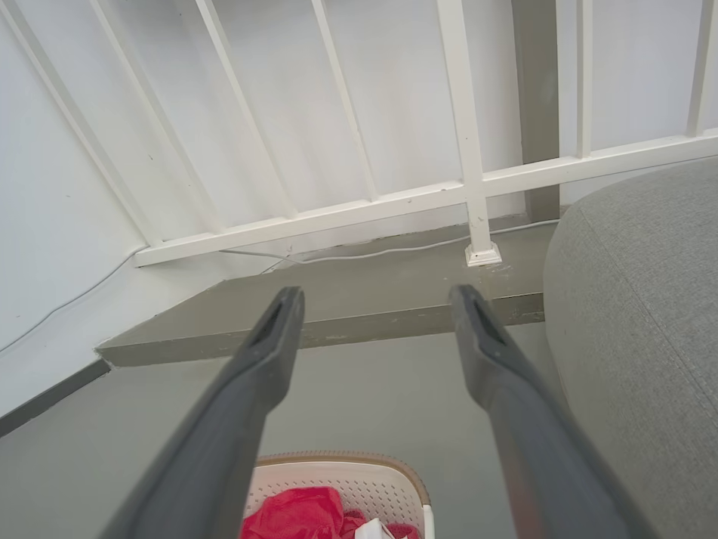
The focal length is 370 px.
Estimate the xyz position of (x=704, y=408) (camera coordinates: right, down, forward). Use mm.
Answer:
(201, 81, 207)

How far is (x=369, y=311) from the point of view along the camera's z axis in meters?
0.745

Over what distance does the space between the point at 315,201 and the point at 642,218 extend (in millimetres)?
797

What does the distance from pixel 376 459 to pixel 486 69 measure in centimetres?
79.3

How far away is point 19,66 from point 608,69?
3.791 feet

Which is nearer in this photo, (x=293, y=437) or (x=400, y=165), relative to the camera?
(x=293, y=437)

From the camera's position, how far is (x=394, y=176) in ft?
3.131

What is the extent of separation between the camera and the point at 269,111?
2.992 feet

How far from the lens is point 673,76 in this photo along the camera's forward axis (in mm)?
677

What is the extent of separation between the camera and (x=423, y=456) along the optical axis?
537 millimetres

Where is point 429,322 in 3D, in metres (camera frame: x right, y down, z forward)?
(0.137, 0.104, 0.721)

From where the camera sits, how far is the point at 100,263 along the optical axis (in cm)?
89.0

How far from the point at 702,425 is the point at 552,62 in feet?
2.405

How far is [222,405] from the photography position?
0.070 metres

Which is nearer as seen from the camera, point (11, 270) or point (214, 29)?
point (214, 29)

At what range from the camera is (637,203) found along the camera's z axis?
35.5cm

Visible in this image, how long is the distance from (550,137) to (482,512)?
0.720m

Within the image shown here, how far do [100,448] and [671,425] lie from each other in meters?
0.929

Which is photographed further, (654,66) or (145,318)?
(145,318)

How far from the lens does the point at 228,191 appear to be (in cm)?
100.9

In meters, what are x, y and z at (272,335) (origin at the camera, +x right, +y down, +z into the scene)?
(-0.020, 0.015, 0.087)
